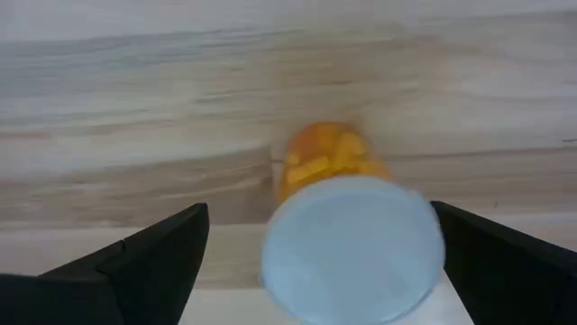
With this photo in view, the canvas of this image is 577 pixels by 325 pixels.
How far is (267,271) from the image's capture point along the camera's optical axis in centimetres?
7.3

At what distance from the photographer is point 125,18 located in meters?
0.111

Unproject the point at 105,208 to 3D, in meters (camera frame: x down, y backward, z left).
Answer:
(0.022, -0.146, 0.094)

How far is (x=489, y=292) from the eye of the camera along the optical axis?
0.077m

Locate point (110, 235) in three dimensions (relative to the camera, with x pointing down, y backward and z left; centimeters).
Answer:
(3.7, -15.3, 9.5)

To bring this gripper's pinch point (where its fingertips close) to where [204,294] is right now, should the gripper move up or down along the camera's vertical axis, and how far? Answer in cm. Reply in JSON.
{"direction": "down", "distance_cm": 5.6}

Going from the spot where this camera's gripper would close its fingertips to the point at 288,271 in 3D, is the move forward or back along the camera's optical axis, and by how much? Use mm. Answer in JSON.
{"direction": "back", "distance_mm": 37}

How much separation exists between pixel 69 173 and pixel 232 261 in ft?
0.297

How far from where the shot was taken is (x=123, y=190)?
14.2 centimetres

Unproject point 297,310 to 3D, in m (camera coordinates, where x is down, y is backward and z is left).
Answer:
(0.039, -0.078, -0.002)

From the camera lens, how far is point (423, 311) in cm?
17.2

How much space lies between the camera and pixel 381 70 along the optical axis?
4.62 inches

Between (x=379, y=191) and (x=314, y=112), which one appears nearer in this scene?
(x=379, y=191)

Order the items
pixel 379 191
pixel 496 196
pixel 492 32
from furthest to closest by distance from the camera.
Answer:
pixel 496 196 → pixel 492 32 → pixel 379 191

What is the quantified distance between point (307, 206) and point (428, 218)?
0.029 metres

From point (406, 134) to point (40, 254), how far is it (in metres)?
0.201

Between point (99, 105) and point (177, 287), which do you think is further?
point (99, 105)

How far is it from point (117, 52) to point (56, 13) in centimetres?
2.5

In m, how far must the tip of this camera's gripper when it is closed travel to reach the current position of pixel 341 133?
0.037

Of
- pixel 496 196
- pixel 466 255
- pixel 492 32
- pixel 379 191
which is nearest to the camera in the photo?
pixel 379 191

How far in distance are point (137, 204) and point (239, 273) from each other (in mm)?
65

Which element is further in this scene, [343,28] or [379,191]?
[343,28]

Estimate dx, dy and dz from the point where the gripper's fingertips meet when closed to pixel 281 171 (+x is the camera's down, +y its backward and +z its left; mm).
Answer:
(-16, -27, 15)

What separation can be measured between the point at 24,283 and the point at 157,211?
4.31 inches

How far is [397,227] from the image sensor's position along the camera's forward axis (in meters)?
0.068

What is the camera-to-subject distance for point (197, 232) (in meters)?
0.095

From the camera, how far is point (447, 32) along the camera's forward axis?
11.1cm
